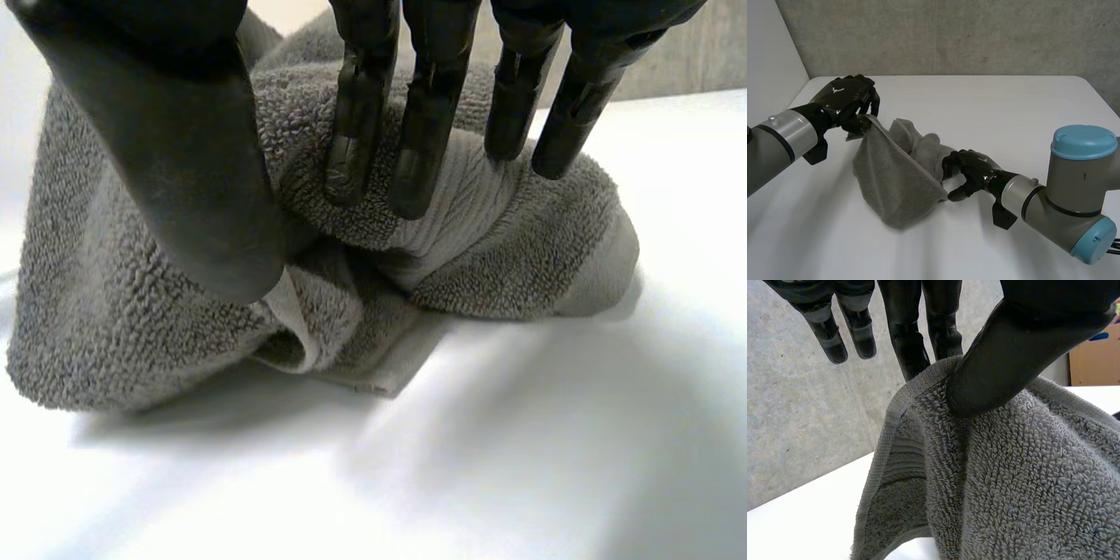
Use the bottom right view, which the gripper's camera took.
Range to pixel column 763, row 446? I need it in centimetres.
around 53.6 cm
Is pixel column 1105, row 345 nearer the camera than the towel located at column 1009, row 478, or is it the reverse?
the towel located at column 1009, row 478
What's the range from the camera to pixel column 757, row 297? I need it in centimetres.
around 50.3 cm
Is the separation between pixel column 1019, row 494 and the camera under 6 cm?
no
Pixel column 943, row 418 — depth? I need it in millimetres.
around 101 mm
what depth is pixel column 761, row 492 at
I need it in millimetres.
around 543 mm
